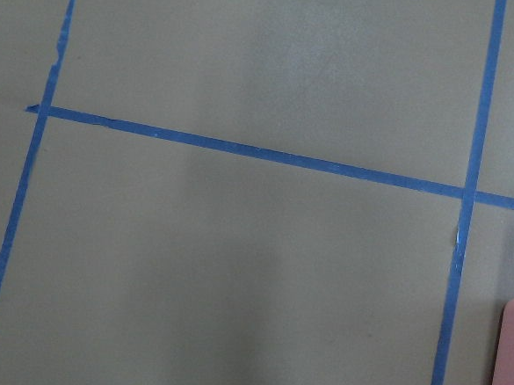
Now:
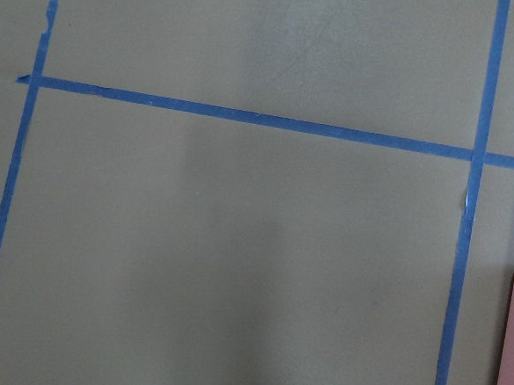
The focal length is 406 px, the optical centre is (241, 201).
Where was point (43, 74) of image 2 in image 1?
[52, 104]
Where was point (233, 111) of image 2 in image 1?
[234, 145]
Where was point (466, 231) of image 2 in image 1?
[457, 266]
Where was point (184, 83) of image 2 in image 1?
[187, 116]
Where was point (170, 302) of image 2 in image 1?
[169, 330]
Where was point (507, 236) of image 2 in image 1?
[496, 272]
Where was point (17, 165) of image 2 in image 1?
[23, 192]
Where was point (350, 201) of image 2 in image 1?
[345, 235]
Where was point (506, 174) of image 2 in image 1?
[496, 212]
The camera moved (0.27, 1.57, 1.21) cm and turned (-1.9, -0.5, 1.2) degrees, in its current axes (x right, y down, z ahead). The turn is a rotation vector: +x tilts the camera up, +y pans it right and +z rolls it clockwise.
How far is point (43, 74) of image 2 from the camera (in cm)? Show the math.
In image 1: (52, 104)
Lens distortion: small
Without the rotation = (52, 104) rotated by (1.9, 0.5, -1.2) degrees = (53, 94)
Disparity in y = 94 - 74 = 20 px
Pixels from centre = 94 - 201 = -107 px
Depth = (focal length × move down - pixels from centre × move ahead) / disparity = (406 × 1.57 - (-107) × 1.21) / 20 = (637.42 - (-129.47)) / 20 = 766.89 / 20 = 38.3 cm
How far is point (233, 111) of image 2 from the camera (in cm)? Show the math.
In image 1: (234, 145)
Lens distortion: small
Without the rotation = (234, 145) rotated by (1.9, 0.5, -1.2) degrees = (236, 131)
Disparity in y = 131 - 111 = 20 px
Pixels from centre = 131 - 201 = -70 px
Depth = (focal length × move down - pixels from centre × move ahead) / disparity = (406 × 1.57 - (-70) × 1.21) / 20 = (637.42 - (-84.7)) / 20 = 722.12 / 20 = 36.1 cm
